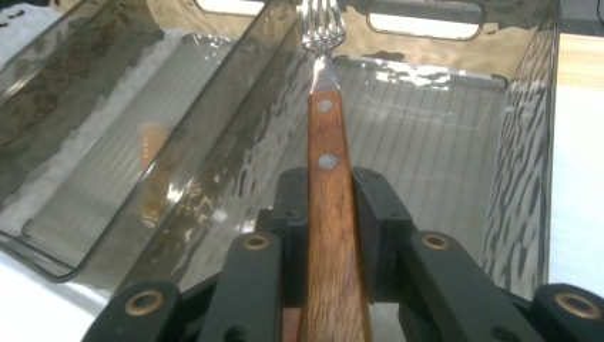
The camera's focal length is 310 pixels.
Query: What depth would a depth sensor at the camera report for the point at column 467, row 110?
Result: About 9.5 in.
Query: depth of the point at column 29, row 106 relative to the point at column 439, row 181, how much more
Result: About 1.5 in.
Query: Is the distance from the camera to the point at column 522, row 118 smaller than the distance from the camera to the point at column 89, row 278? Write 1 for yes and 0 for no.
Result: 0
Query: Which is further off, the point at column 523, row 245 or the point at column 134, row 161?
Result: The point at column 134, row 161.
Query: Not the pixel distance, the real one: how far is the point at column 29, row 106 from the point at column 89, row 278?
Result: About 7.7 in.
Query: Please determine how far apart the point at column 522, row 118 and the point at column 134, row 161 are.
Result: About 11.4 in.
